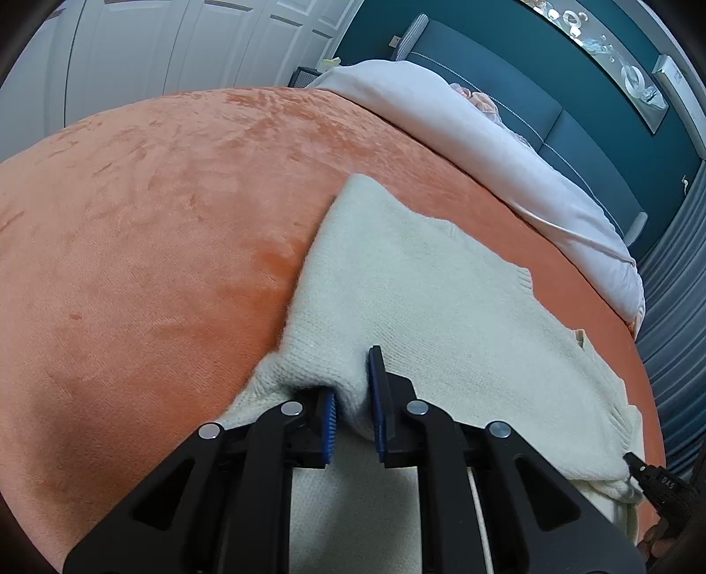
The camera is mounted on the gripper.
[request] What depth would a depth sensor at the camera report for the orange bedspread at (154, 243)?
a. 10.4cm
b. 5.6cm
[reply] a
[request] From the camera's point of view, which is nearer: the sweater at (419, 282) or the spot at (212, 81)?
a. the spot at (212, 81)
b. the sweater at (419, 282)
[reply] b
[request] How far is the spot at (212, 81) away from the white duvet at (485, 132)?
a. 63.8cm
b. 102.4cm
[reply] b
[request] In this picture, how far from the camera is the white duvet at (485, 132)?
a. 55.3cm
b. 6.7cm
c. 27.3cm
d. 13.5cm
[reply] a
